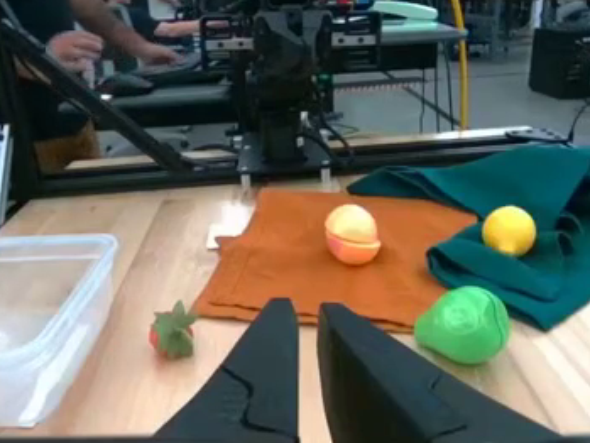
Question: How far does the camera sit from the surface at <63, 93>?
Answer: about 27.5 inches

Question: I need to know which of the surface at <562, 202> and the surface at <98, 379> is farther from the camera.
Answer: the surface at <562, 202>

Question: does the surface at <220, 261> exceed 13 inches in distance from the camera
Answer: yep

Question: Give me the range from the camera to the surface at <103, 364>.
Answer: about 15.4 inches

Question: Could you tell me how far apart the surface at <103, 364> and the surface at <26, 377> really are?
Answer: about 3.8 inches

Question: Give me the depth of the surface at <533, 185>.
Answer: about 22.7 inches

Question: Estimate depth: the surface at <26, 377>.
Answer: about 11.7 inches

